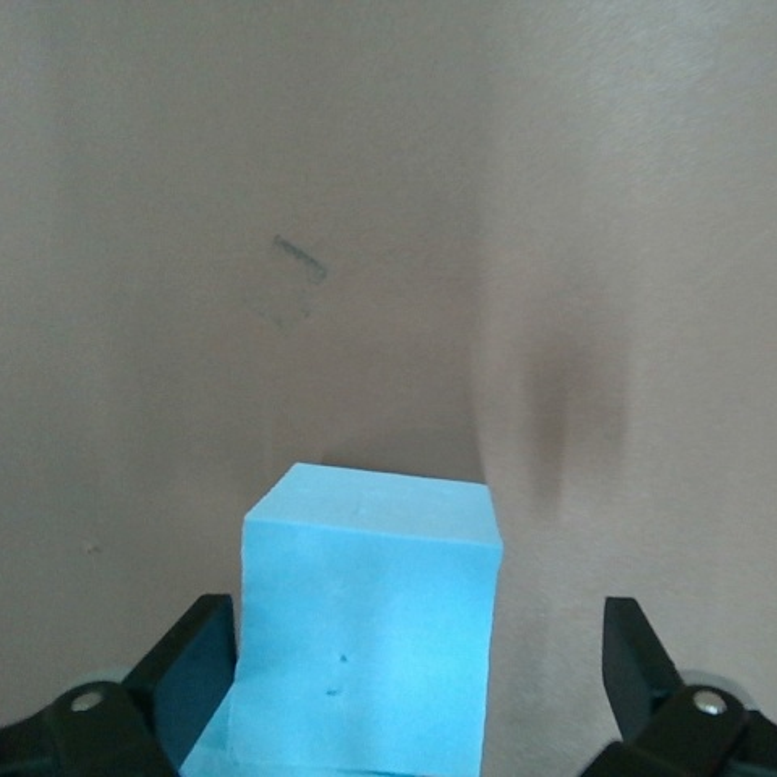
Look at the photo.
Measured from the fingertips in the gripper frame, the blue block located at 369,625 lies 0.9cm left, 1.3cm up and 2.3cm back.
